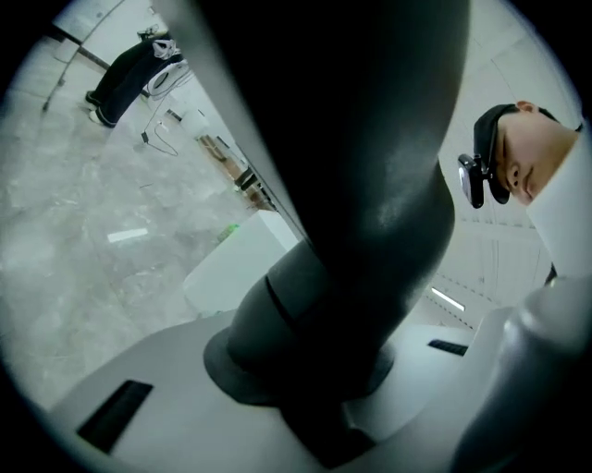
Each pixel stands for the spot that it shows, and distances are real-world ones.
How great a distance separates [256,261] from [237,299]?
0.21 meters

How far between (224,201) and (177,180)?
2.724 ft

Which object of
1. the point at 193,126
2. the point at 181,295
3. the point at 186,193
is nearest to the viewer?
the point at 181,295

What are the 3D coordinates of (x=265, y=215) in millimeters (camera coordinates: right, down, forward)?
(-146, -92, 672)

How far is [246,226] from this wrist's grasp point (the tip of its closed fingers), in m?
0.51

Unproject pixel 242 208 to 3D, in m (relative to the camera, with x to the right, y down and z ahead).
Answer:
(-1.008, -0.499, 2.553)

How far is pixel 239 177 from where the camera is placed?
126.54 inches

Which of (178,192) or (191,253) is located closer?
(191,253)

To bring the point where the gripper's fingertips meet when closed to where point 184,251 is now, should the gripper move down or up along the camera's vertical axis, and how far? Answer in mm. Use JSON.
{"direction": "down", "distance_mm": 58}

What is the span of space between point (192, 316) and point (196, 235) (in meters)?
0.64

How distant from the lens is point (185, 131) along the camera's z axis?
220.1 cm

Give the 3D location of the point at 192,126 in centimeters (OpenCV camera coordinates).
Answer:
(-227.1, -240.0, 221.2)

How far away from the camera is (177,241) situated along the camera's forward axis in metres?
0.75

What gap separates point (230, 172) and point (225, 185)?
4.459ft

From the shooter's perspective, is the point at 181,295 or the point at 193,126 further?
the point at 193,126

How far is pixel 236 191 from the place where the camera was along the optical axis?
9.600ft

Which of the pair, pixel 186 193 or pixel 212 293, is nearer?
pixel 212 293

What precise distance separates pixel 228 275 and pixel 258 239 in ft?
0.71

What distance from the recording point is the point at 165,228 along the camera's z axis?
2.323 feet

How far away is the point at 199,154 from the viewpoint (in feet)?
7.32

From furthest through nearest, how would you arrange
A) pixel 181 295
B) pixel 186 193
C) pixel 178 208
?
pixel 186 193 → pixel 178 208 → pixel 181 295

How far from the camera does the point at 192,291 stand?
584mm

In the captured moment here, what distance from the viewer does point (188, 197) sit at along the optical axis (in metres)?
1.15

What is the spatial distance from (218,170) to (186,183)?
186.0 cm

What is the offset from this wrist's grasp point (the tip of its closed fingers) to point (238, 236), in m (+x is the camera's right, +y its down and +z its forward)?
(-0.250, -0.047, 0.456)

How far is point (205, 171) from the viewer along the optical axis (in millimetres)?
2025
